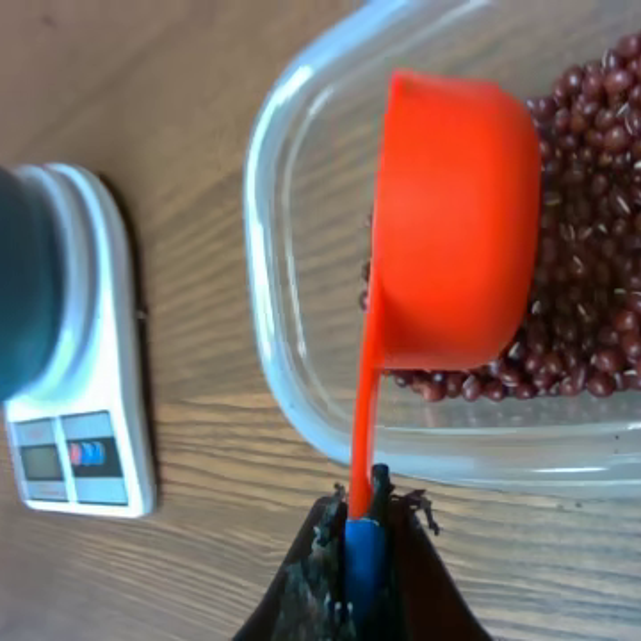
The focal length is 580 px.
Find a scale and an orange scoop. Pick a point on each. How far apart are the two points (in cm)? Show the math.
Scale: pixel (73, 417), depth: about 34.7 cm
Orange scoop: pixel (458, 178), depth: about 10.3 cm
Offset across the image: about 21.6 cm
Depth offset = 34.7 - 10.3 = 24.4 cm
Distance = sqrt(offset across the image^2 + depth offset^2) = sqrt(21.6^2 + 24.4^2) = 32.6 cm
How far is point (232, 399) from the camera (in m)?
0.291
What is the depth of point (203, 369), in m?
0.306
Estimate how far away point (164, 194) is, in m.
0.330
